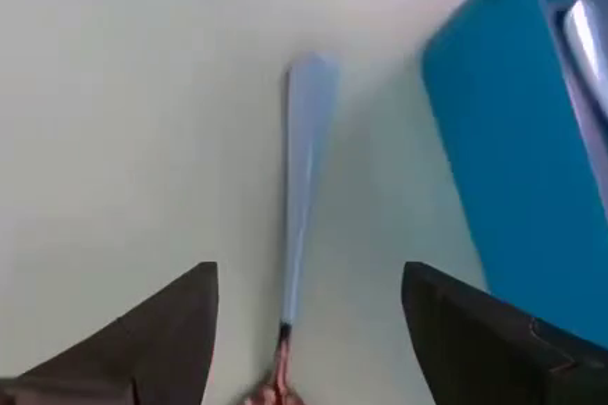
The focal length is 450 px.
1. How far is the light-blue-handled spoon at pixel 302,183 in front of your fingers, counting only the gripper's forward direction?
Approximately 62 mm.
